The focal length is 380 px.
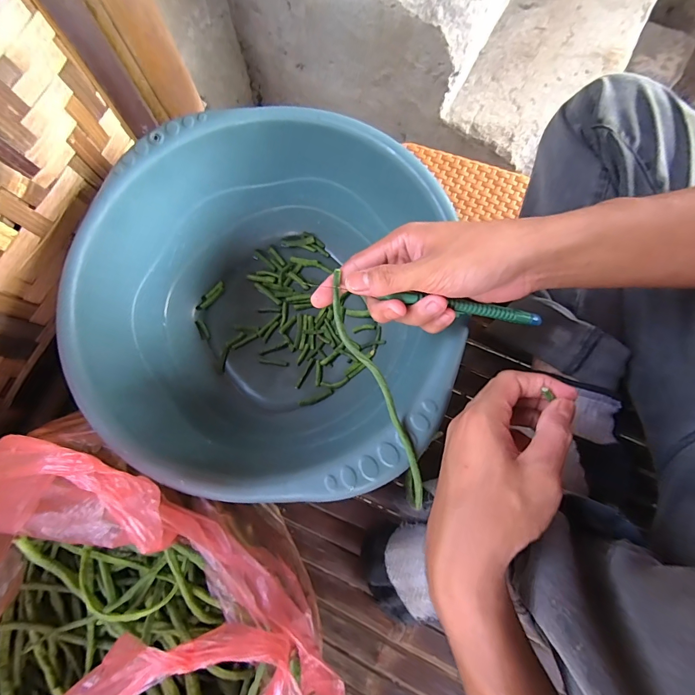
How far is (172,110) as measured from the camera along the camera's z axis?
445 mm

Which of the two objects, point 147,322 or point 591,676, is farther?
point 147,322

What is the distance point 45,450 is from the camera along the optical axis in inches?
8.90

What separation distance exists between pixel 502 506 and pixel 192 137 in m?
0.398

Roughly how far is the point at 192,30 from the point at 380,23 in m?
0.408

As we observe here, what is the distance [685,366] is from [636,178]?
0.594 ft

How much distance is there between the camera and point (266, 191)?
0.431 m

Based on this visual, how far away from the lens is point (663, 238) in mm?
240

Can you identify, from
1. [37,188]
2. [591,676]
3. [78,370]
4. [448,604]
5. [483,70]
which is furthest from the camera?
[483,70]

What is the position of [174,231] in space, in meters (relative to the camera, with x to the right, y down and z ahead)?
(-0.195, -0.131, 0.414)

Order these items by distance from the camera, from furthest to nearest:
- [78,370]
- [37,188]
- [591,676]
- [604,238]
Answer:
1. [37,188]
2. [78,370]
3. [604,238]
4. [591,676]

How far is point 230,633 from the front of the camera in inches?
9.80

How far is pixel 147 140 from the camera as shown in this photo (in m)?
0.348

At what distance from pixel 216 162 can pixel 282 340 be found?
0.675ft

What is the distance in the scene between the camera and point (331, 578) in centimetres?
41.6

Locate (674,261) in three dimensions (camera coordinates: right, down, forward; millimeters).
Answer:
(210, -56, 248)

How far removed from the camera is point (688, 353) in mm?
343

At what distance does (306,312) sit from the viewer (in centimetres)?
46.6

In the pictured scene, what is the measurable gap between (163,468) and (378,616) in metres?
0.284

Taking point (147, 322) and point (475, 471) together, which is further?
point (147, 322)

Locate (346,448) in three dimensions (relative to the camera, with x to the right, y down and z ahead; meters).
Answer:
(-0.002, 0.081, 0.306)

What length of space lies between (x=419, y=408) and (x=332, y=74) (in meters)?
0.914

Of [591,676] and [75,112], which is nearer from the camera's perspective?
[591,676]
